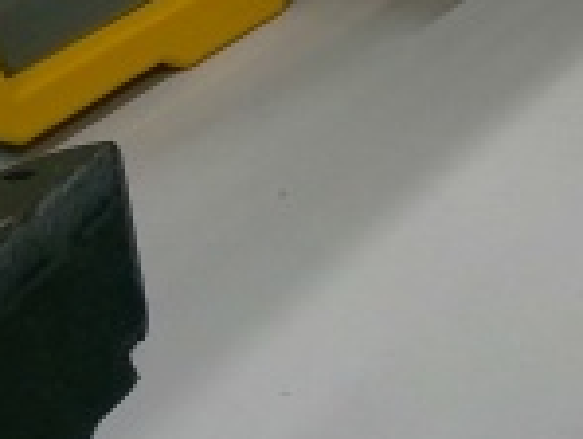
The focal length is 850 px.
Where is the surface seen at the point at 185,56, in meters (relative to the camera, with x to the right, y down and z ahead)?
(-0.038, -0.062, 0.337)

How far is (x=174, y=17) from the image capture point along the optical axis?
328mm

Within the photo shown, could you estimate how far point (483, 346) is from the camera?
0.643 feet

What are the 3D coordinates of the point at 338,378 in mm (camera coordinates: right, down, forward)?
(12, 37, 202)

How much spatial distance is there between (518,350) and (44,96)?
19.3 cm

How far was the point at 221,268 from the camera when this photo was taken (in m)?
0.245

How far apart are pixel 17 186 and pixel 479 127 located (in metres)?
0.192

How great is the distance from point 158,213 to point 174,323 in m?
0.050

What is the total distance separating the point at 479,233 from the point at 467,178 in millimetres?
25

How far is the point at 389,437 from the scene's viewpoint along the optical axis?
18.5 cm

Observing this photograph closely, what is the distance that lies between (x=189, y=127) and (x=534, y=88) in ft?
0.391

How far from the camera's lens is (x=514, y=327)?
197mm

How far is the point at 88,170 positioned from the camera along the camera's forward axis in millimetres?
93

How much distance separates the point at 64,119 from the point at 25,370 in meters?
0.248

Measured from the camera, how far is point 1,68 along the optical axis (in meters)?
0.308

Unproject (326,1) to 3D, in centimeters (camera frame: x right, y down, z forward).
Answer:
(1.6, -9.0, 35.6)

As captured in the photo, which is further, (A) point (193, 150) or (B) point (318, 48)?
(B) point (318, 48)

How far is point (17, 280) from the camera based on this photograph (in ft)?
0.267

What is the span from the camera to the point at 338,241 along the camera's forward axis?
0.786 feet
